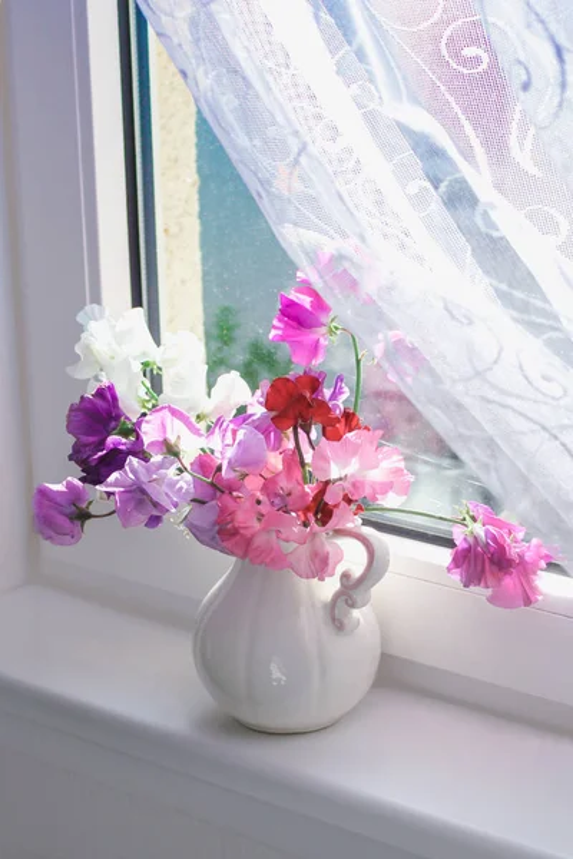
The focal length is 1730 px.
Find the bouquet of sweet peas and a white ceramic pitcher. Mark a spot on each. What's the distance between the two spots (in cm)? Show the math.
Bouquet of sweet peas: at (252, 455), depth ≈ 101.9 cm
White ceramic pitcher: at (291, 642), depth ≈ 109.4 cm
Difference across the image ≈ 12.1 cm
Depth difference = 109.4 − 101.9 = 7.5 cm
Straight-line distance = √(difference across the image² + depth difference²) = √(12.1² + 7.5²) = 14.2 cm
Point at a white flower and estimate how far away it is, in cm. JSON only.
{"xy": [115, 352], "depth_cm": 109.6}
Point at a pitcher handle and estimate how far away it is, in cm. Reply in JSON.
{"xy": [358, 583], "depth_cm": 109.6}
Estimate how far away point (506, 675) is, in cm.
114.8
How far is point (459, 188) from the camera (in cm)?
100.1
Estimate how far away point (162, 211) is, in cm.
129.2
